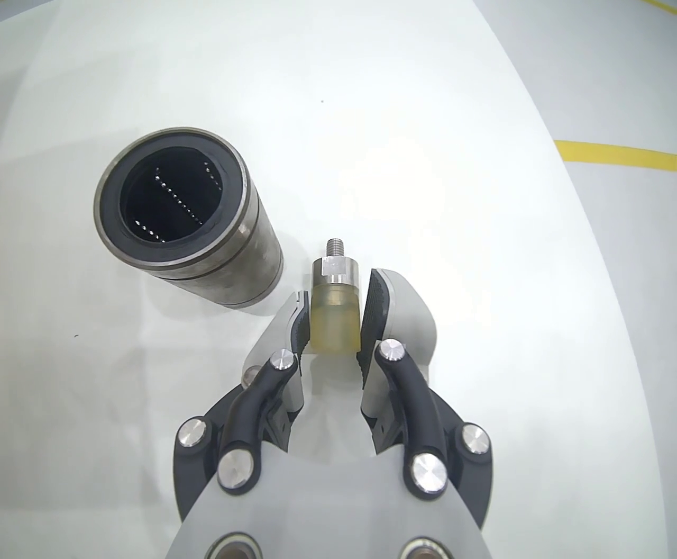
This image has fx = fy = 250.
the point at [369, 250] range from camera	15cm
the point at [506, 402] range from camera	13cm
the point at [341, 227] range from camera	15cm
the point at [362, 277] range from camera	14cm
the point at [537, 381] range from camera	13cm
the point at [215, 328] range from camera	14cm
